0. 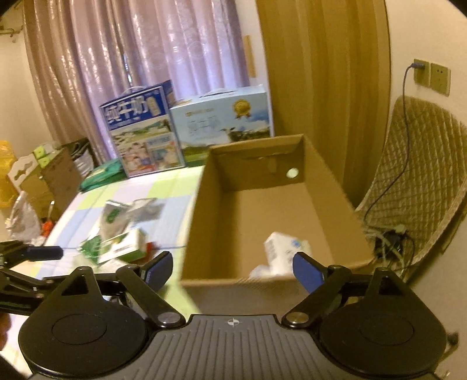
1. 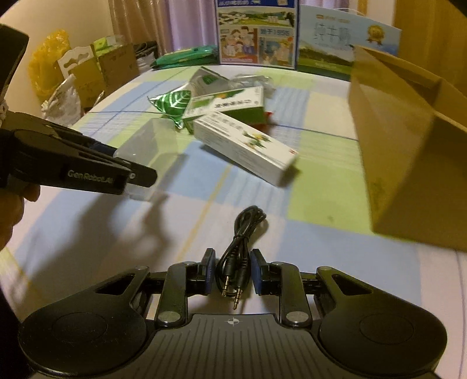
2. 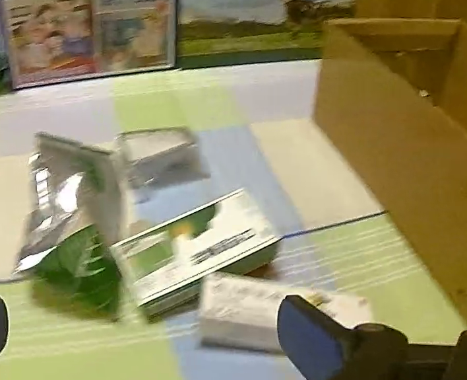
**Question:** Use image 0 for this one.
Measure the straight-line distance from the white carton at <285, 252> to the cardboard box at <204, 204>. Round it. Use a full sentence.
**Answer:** Taking depth into account, the white carton at <285, 252> and the cardboard box at <204, 204> are 0.15 m apart.

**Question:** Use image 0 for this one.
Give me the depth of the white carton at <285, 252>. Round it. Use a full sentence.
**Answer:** The distance from the camera to the white carton at <285, 252> is 0.31 m.

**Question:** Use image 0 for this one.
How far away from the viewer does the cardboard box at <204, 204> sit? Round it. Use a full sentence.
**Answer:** Looking through the camera, the cardboard box at <204, 204> is about 0.37 m away.

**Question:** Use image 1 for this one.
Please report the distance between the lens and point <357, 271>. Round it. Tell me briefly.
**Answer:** The range from the camera to point <357, 271> is 0.16 m.

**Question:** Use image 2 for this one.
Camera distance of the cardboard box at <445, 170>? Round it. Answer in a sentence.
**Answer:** The distance between the camera and the cardboard box at <445, 170> comes out to 0.37 m.

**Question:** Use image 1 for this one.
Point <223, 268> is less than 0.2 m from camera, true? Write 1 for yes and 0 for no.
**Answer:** 1

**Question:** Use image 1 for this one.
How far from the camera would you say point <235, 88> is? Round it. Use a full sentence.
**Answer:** Seen from the camera, point <235, 88> lies at a depth of 0.37 m.

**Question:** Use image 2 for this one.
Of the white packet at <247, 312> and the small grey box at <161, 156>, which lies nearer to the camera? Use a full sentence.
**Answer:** Of the white packet at <247, 312> and the small grey box at <161, 156>, the shallower in depth is the white packet.

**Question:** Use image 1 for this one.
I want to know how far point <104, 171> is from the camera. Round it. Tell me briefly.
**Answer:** Point <104, 171> lies at roughly 0.11 m from the camera.

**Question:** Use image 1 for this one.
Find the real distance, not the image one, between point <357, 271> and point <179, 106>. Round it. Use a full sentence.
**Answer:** The actual distance between point <357, 271> and point <179, 106> is close to 0.33 m.

